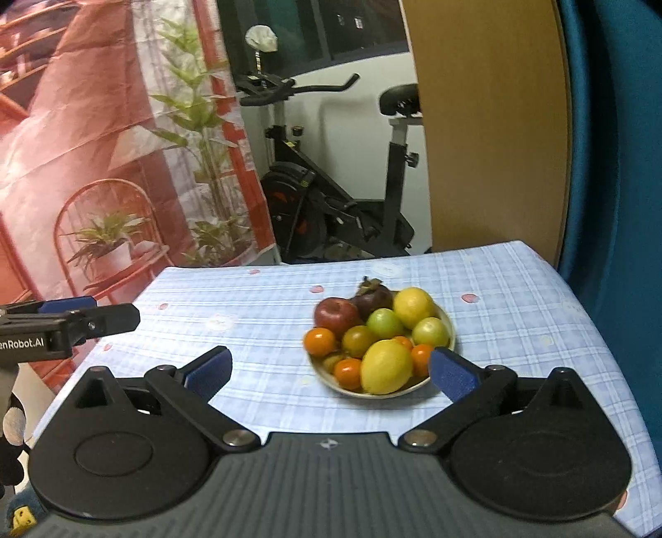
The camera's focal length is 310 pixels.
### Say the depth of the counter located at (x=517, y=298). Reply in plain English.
It's 0.421 m away.

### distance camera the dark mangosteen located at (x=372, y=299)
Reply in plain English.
Looks like 0.417 m.

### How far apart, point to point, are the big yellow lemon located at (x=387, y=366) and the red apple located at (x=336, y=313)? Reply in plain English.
roughly 0.114 m

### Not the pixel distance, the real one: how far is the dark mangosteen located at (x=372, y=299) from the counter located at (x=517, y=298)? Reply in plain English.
0.237 m or so.

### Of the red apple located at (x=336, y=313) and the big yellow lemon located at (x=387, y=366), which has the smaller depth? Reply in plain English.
The big yellow lemon sits closer.

